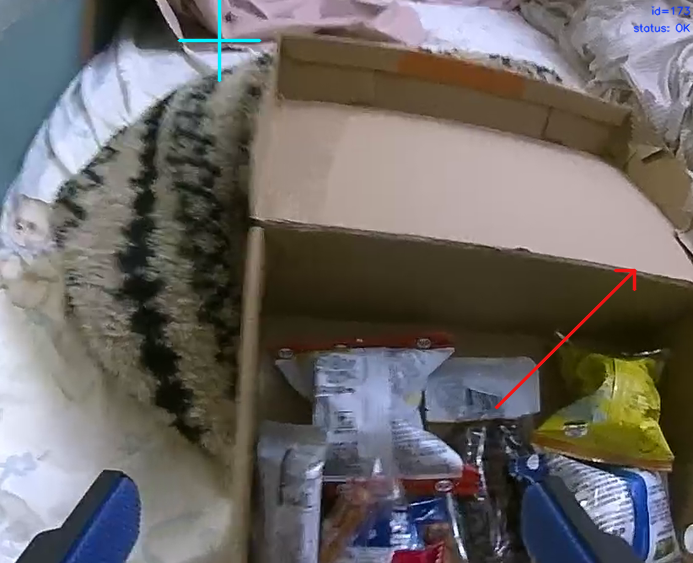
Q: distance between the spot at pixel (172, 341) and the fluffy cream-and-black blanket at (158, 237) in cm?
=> 6.5
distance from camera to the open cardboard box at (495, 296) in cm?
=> 28.4
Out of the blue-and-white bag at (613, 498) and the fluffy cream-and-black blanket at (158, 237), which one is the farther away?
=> fluffy cream-and-black blanket
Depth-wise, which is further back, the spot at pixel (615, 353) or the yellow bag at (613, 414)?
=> spot at pixel (615, 353)
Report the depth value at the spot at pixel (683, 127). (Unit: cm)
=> 62.5
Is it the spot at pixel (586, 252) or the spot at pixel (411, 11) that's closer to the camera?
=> spot at pixel (586, 252)
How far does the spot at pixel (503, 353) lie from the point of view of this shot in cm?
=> 32.9
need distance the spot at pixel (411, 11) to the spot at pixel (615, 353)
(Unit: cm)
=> 95.3
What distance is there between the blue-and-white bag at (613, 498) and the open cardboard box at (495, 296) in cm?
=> 13.2
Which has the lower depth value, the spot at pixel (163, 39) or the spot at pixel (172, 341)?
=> spot at pixel (172, 341)
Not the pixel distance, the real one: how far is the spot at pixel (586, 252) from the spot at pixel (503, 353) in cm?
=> 10.3
